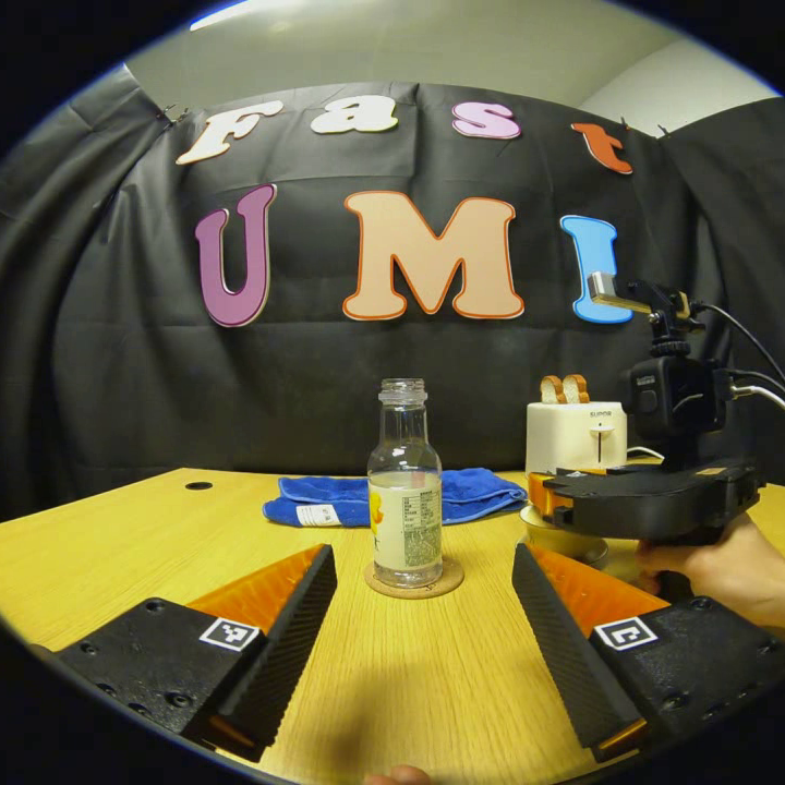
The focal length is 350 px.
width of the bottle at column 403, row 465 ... 2.2 inches.
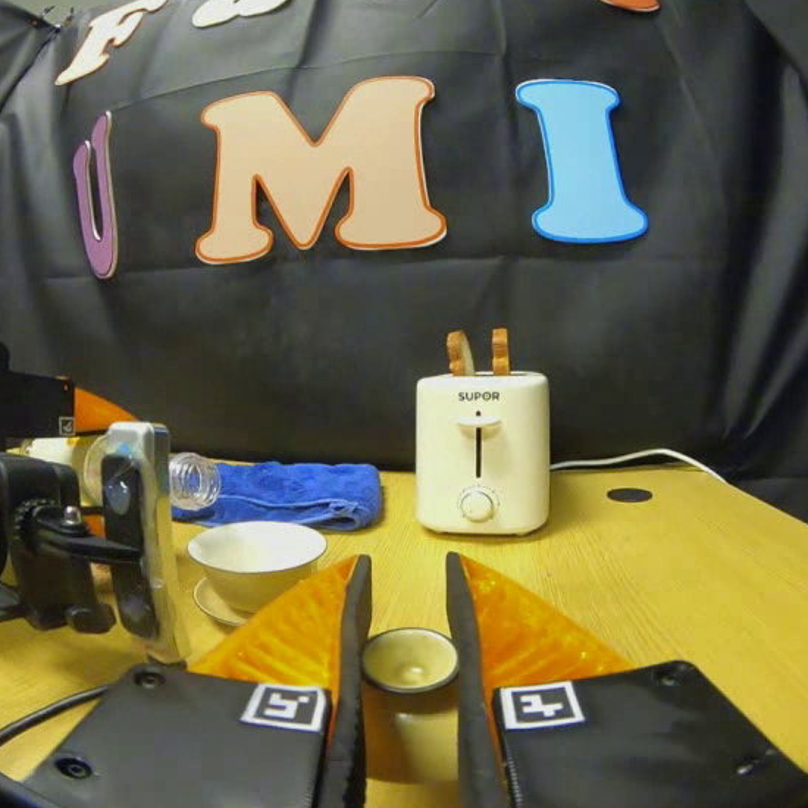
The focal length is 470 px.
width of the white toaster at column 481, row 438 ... 4.8 inches.
